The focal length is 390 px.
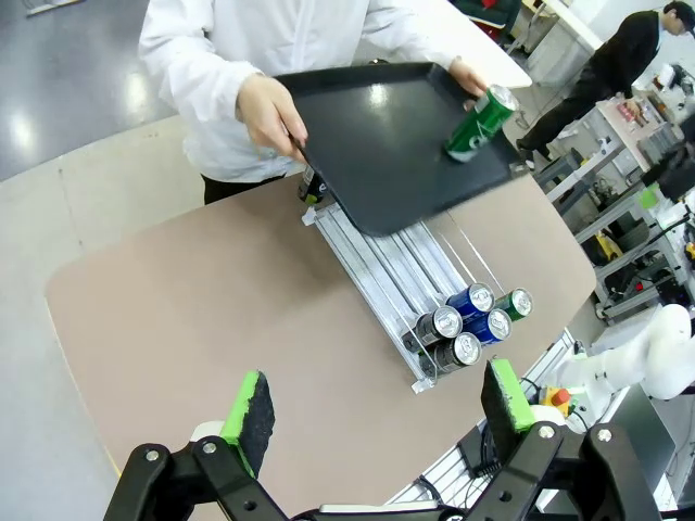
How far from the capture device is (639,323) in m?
1.815

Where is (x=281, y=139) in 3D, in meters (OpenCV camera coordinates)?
(-0.083, -0.160, 0.479)

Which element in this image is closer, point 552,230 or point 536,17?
point 552,230

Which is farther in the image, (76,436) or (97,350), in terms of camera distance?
(76,436)

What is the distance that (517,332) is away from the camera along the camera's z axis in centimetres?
79.1

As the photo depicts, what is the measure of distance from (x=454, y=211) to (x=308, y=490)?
2.144 ft

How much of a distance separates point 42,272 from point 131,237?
108.7 centimetres

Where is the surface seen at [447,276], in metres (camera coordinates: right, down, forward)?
(0.204, 0.022, 0.776)

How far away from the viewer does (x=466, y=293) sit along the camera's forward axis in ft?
2.027

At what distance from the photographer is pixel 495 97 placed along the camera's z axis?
1.761 feet

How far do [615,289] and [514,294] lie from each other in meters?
2.191

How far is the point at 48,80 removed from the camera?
1585mm

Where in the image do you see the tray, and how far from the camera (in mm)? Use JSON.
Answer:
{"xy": [380, 152], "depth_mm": 577}

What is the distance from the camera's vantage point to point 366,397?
0.627 metres

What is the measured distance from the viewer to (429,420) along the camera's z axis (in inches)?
25.41

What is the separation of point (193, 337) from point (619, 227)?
2.997 m

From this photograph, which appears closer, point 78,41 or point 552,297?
point 552,297

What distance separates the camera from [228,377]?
56.7 cm

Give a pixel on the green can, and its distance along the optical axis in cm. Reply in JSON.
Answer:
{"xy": [481, 119], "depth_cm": 56.6}
